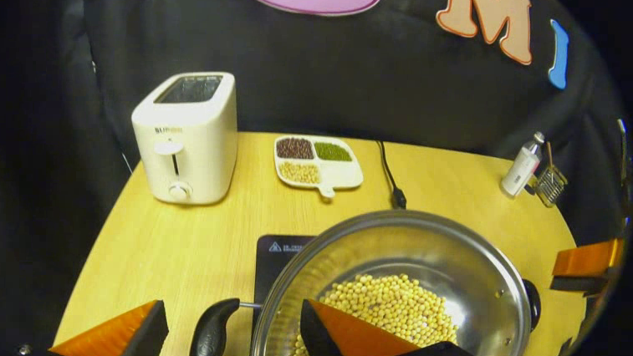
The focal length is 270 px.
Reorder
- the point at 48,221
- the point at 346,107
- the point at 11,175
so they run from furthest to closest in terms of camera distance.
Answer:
1. the point at 346,107
2. the point at 48,221
3. the point at 11,175

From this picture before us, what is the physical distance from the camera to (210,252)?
29.1 centimetres

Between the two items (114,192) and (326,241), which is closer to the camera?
(326,241)

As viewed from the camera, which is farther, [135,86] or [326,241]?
[135,86]

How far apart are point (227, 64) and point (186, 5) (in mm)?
155

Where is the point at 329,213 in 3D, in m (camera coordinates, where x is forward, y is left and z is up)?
(0.395, -0.021, -0.059)

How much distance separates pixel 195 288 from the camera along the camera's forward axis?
0.814 feet

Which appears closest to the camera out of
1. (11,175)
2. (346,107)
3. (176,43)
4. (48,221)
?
(11,175)

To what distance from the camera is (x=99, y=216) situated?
40.6 cm

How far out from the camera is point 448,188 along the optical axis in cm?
51.6

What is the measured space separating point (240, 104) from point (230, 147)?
16.0 centimetres

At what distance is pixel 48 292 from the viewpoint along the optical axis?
22.4 centimetres

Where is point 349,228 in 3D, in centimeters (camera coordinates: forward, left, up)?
(21.6, -2.9, -4.6)

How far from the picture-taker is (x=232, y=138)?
39.1cm

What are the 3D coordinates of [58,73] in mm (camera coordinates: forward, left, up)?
(244, 390, 213)

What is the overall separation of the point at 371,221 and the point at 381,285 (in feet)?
0.270

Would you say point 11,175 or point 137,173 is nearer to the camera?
point 11,175

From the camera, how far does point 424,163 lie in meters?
0.565

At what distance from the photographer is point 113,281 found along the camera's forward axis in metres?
0.219

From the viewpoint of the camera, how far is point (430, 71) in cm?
47.5

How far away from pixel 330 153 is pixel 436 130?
0.289 metres

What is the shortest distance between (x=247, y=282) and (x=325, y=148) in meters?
0.327

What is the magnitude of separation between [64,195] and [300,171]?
41.7 centimetres
